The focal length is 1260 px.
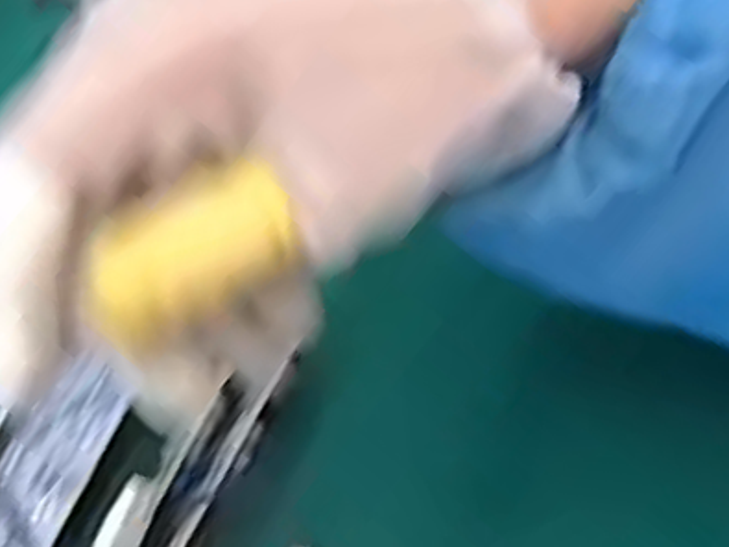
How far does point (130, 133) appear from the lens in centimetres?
23.7

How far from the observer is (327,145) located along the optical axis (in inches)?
9.09

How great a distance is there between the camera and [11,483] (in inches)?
14.34

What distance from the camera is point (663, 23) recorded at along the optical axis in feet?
0.867

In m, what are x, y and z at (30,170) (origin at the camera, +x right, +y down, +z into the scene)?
(-0.062, -0.019, 0.231)

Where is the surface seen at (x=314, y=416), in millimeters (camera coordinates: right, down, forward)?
(-16, 44, 380)

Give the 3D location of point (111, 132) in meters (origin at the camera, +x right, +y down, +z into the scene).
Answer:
(-0.048, -0.026, 0.235)

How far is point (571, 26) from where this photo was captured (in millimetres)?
276

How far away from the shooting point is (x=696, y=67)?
261mm

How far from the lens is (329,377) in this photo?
1.255 ft

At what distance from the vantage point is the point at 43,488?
36.0 cm

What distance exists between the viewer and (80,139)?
0.762 ft
